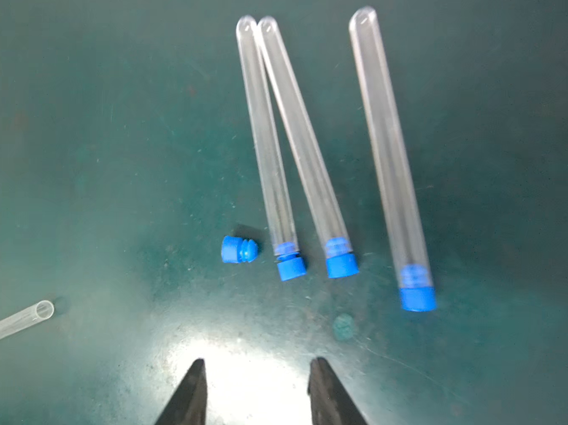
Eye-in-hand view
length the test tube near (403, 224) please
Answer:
16.5 centimeters
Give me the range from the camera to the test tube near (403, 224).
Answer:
15.8 centimeters
